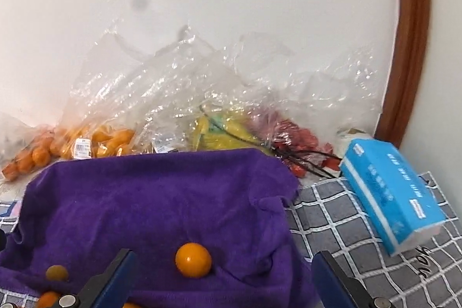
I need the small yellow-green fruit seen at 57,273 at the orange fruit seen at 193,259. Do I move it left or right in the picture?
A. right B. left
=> A
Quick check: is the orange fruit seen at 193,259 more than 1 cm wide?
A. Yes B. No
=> A
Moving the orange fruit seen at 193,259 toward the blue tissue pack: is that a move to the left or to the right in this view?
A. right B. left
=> A
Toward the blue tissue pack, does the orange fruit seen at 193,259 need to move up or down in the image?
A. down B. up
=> B
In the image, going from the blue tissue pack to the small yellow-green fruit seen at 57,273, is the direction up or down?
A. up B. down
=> B
